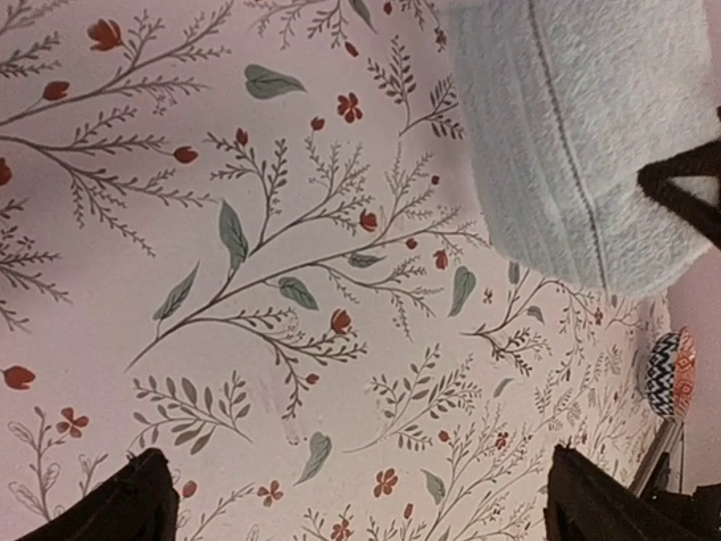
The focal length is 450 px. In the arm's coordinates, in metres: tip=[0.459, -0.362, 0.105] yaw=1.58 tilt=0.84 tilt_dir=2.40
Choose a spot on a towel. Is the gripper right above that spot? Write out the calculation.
Towel: pixel (546, 92)
Spot straight below the gripper: (213, 402)
Offset right in the image: about 0.093 m
Offset up in the image: about 0.123 m
Image right, in the arm's axes = (cos(yaw), sin(yaw)) = (cos(1.58), sin(1.58)) = (-0.009, 1.000)
Image up, in the arm's axes = (-sin(yaw), cos(yaw)) = (-1.000, -0.009)
Move = offset right * image right + offset up * image up = 0.093 * (-0.009, 1.000) + 0.123 * (-1.000, -0.009) = (-0.124, 0.092) m
Goal = tip + move = (0.459, -0.362) + (-0.124, 0.092) = (0.335, -0.270) m
Distance to move = sqrt((-0.124)^2 + 0.092^2) = 0.154 m
Lined up (within 0.02 m)? 0.154 >= 0.02, so no
